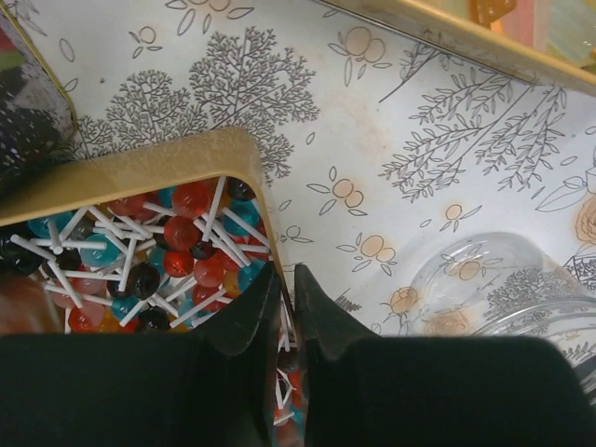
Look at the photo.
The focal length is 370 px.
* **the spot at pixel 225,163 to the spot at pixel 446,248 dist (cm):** 13.0
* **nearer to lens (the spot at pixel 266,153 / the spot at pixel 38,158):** spot at pixel 38,158
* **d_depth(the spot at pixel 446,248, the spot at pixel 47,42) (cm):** 6.2
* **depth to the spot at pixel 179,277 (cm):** 16.6
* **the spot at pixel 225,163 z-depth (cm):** 11.6
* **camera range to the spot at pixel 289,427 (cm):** 22.8
